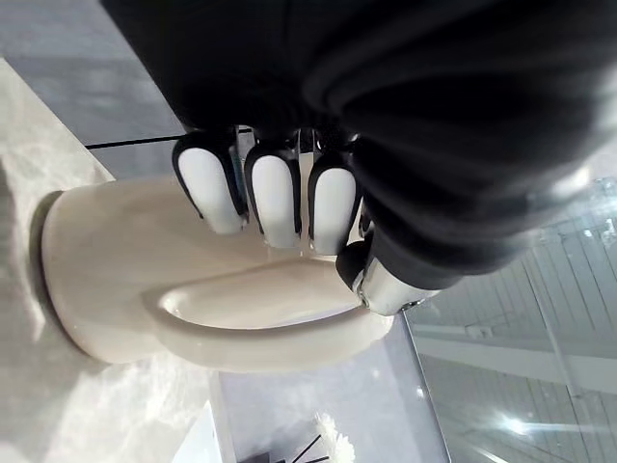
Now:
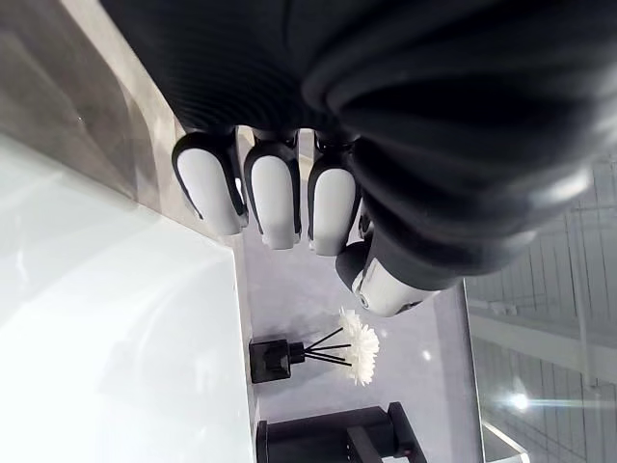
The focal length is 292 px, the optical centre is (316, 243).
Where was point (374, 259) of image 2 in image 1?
on the gripper
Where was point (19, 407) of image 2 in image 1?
out of view
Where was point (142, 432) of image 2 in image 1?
out of view
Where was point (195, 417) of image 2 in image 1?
out of view
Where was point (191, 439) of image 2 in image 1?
out of view
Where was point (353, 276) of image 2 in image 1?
on the gripper
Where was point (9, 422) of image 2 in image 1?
out of view
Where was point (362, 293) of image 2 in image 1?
on the gripper
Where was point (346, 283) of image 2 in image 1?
on the gripper
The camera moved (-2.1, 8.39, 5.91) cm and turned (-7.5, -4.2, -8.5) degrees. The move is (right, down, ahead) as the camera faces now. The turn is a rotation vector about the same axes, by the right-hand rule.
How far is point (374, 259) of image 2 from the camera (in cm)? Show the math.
In image 1: it moves with the camera, so can't triangulate
Depth ≈ 9.8 cm
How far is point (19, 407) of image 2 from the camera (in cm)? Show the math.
In image 1: out of view, so can't triangulate
Depth ≈ 6.6 cm
